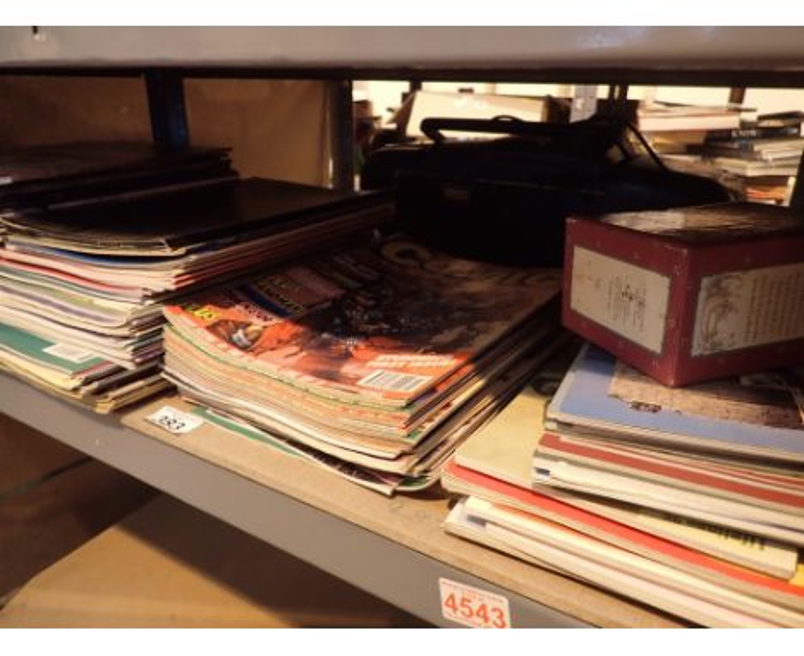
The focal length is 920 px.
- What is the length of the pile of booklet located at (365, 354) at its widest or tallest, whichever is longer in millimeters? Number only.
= 278
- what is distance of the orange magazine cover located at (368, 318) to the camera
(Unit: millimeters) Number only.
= 705
